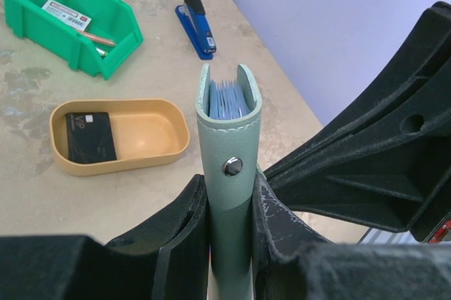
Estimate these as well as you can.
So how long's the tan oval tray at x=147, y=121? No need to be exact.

Measured end to end, the tan oval tray at x=147, y=121 is approximately 7 inches.

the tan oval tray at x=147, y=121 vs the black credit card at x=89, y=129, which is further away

Depth comparison of the tan oval tray at x=147, y=121 and the black credit card at x=89, y=129: the farther is the tan oval tray.

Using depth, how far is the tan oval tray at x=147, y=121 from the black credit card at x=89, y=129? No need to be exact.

In the real scene, the tan oval tray at x=147, y=121 and the black credit card at x=89, y=129 are separated by 4 inches, point to point.

